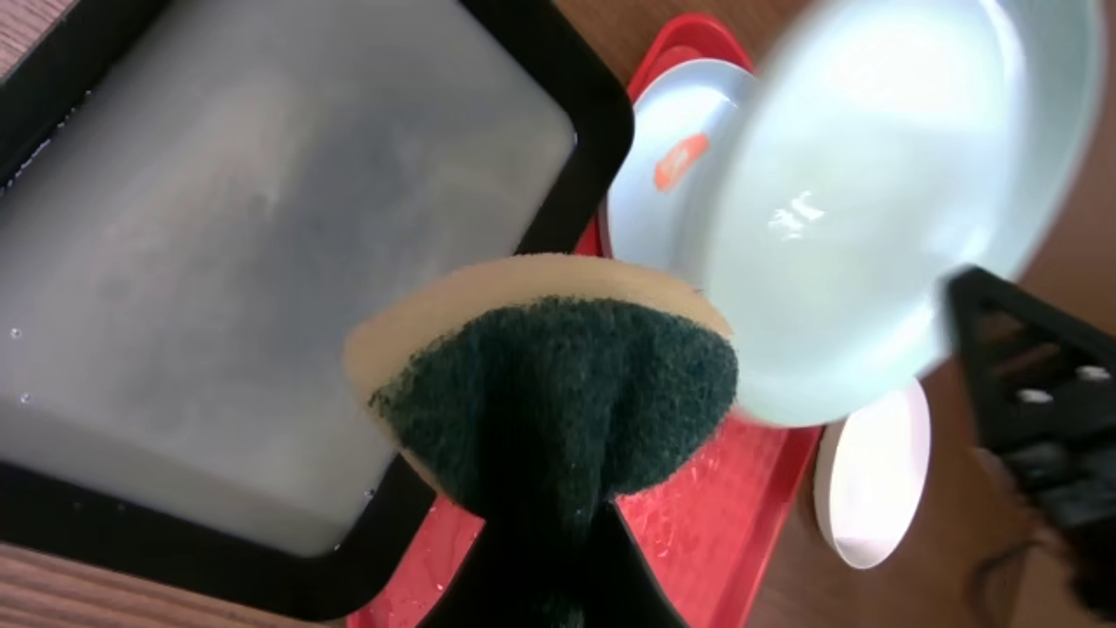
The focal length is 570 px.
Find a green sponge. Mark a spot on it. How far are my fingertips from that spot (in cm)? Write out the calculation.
Where the fingertips would meet: pixel (554, 514), depth ≈ 9.5 cm
Green sponge: pixel (551, 409), depth ≈ 7.4 cm
Ahead = object depth - fingertip depth = 7.4 - 9.5 = -2.1 cm
Right of the fingertips ≈ 0.0 cm
Down from the fingertips ≈ -2.1 cm
Total distance = sqrt(ahead^2 + right^2 + down^2) = sqrt((-2.1)^2 + 0.0^2 + (-2.1)^2) = 3.0 cm
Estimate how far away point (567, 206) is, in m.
0.290
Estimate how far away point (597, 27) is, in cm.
31.6
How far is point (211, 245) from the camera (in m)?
0.217
